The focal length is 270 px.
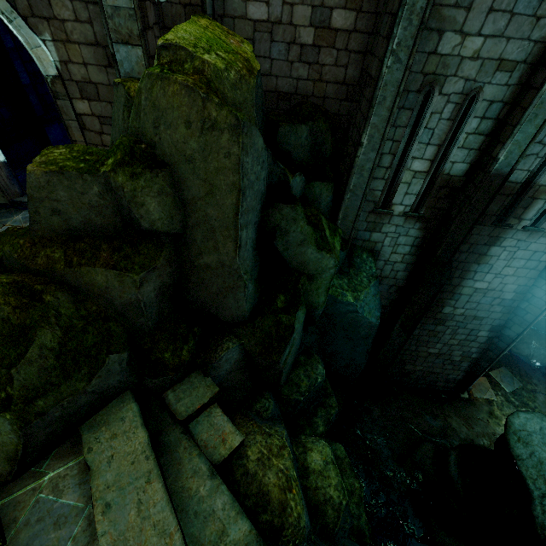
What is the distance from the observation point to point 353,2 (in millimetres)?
5781

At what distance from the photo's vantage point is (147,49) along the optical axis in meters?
5.26

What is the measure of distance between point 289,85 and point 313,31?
3.71 ft

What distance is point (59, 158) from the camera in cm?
401

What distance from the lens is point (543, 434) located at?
7098 millimetres

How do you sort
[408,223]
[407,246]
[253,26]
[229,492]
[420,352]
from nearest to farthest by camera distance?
[229,492]
[253,26]
[408,223]
[407,246]
[420,352]

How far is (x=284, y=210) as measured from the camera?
5.34 m

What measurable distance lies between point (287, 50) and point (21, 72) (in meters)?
9.73

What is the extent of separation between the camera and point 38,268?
401cm

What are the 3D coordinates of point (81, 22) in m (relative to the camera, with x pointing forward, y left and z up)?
(5.31, 3.73, 4.87)

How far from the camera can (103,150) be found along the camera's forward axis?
14.5ft

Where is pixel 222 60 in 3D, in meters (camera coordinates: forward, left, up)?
(4.46, 0.83, 3.48)

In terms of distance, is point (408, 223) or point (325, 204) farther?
point (408, 223)

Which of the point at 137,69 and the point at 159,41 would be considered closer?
the point at 159,41

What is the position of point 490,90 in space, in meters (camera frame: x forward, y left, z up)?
(5.80, -4.61, 3.87)

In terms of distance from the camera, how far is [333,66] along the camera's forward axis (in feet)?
21.5

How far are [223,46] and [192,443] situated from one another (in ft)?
22.0

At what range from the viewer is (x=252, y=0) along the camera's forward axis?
19.3ft

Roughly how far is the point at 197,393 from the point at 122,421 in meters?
1.20

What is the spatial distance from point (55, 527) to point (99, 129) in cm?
760

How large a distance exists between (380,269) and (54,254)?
8.64 metres

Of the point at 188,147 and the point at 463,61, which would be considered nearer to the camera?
the point at 188,147

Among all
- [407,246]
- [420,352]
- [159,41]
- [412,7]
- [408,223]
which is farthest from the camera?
[420,352]
